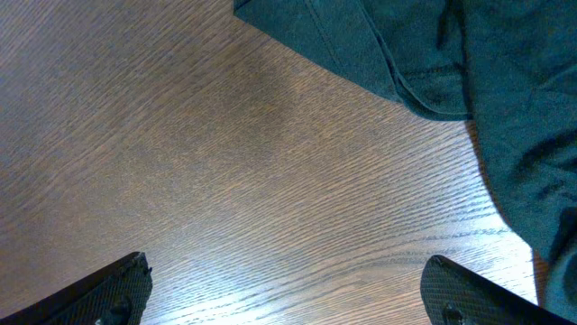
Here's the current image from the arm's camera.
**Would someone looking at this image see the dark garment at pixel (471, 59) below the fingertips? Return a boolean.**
False

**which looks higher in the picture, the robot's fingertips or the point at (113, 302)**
The robot's fingertips

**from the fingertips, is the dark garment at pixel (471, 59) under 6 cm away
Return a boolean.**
False

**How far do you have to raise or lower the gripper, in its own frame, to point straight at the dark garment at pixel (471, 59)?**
Up by 5.7 cm

